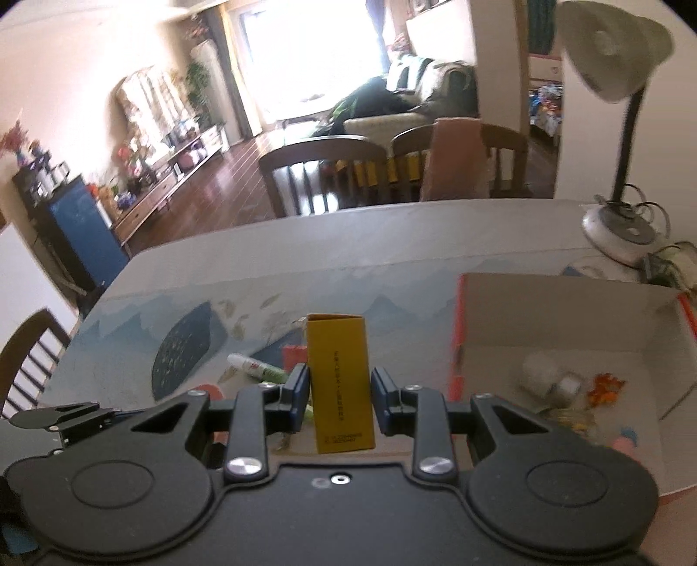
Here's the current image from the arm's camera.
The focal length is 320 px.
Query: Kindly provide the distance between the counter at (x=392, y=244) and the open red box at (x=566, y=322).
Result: 30 cm
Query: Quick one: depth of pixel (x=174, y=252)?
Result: 67 cm
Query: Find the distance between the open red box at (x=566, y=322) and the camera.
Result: 29 cm
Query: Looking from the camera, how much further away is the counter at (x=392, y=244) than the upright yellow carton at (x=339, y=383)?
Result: 38 cm
